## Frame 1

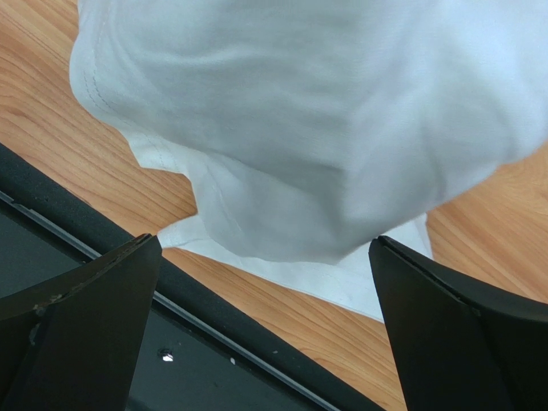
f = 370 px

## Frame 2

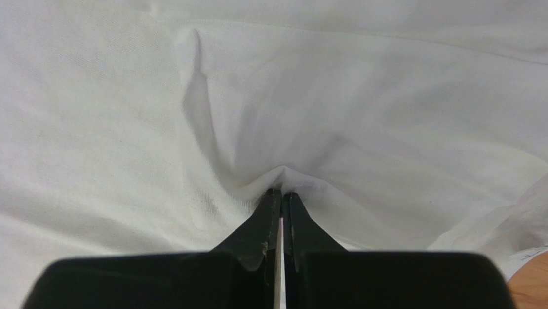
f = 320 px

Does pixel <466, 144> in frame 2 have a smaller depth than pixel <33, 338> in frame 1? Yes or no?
No
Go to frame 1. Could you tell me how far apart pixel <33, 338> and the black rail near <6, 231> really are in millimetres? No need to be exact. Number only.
150
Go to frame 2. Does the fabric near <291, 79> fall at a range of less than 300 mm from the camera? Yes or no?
Yes
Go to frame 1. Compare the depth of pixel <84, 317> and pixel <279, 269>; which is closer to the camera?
pixel <84, 317>
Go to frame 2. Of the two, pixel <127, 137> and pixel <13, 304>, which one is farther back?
pixel <13, 304>
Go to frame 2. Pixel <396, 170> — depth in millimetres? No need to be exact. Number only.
149
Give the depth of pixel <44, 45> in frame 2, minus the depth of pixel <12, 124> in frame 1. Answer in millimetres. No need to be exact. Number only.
-66
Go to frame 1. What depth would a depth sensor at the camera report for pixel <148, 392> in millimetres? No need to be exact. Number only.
213
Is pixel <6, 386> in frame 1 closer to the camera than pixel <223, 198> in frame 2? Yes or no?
Yes
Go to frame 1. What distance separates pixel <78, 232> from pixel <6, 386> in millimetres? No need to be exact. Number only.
145
